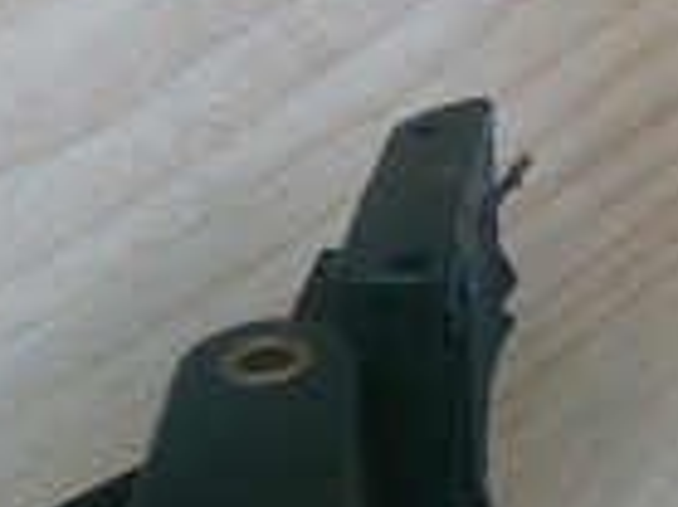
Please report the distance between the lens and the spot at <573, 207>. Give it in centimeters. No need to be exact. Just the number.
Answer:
15
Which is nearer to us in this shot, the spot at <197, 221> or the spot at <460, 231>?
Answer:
spot at <460, 231>
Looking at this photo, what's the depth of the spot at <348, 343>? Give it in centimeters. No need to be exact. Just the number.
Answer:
8
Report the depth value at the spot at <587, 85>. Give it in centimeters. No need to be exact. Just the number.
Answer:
15
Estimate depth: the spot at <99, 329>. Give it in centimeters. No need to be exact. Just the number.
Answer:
15
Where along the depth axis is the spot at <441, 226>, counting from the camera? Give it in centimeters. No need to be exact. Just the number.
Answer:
9
